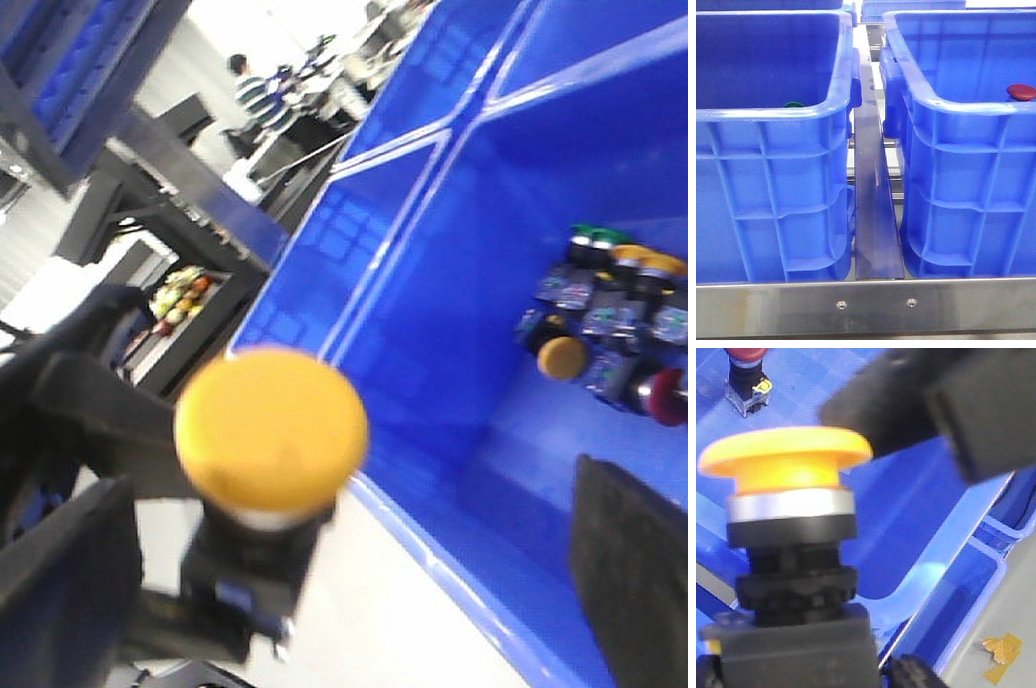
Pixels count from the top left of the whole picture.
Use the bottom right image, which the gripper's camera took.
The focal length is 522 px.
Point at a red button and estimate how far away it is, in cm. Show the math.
Pixel: (745, 367)
Endpoints: (728, 378), (766, 376)
Apparent size = √((766 − 728)² + (378 − 376)²) = 38 px
Real size ≈ 3.8 cm
Depth = focal length × real size / apparent size = 522 × 3.8 / 38 = 52.2 cm
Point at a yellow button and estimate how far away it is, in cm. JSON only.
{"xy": [788, 543], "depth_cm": 11.2}
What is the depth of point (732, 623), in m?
0.12
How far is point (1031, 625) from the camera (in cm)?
128.5
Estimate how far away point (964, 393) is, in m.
0.12
